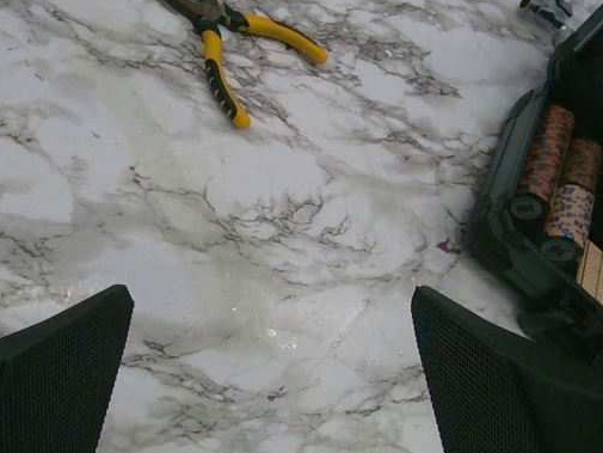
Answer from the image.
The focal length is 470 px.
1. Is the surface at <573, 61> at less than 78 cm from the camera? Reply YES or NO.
YES
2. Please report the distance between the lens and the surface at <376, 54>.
45.6 cm
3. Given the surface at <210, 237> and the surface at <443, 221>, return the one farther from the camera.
the surface at <443, 221>
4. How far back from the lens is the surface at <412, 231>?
40.9 cm
